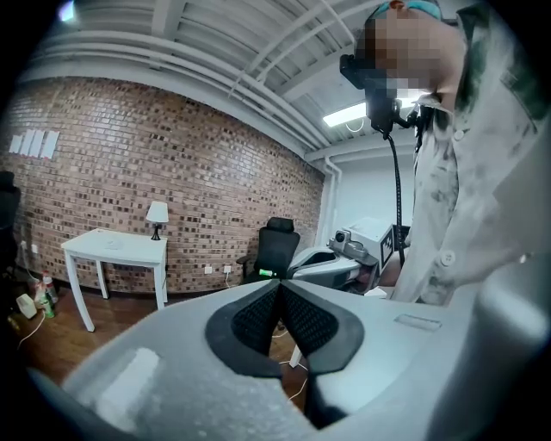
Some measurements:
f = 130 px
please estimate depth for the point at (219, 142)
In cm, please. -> Around 137.0 centimeters.
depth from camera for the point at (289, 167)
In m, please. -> About 2.165 meters.
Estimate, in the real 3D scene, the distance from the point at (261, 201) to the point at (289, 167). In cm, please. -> Around 83.9 centimeters.
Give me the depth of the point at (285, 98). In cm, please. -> Roughly 127.4 centimeters from the viewpoint.
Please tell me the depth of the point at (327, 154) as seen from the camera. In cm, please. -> The depth is 205.3 centimeters.
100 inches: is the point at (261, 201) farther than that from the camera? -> Nope
